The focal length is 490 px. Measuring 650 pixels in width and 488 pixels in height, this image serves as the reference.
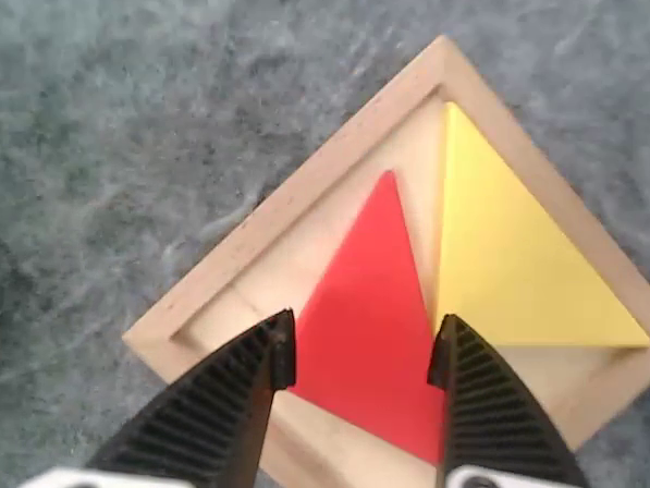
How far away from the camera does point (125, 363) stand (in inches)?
5.96

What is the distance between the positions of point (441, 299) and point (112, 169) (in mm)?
103

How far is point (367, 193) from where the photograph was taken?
146mm

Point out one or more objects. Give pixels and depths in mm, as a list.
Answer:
- red triangle [371, 314]: 149 mm
- yellow triangle [502, 259]: 147 mm
- square wooden tray [301, 199]: 145 mm

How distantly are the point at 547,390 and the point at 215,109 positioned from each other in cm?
13.7

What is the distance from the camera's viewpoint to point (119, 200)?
0.14m

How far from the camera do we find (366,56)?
0.470 feet

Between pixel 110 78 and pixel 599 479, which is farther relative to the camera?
pixel 599 479

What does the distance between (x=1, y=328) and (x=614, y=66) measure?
19.9 cm

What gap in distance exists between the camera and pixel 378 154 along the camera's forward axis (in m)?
0.14

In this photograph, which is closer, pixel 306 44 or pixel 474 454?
pixel 474 454

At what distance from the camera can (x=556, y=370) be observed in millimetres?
161

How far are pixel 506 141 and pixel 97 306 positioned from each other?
130mm

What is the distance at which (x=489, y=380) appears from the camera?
10.1 centimetres

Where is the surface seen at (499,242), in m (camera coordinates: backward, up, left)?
(-0.146, 0.000, -0.051)

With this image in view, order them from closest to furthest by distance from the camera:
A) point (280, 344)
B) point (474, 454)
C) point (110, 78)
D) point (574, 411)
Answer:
point (474, 454) < point (280, 344) < point (110, 78) < point (574, 411)

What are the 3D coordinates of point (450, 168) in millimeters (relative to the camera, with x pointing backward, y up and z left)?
(-143, 22, -36)

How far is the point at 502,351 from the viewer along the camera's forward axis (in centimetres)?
15.9
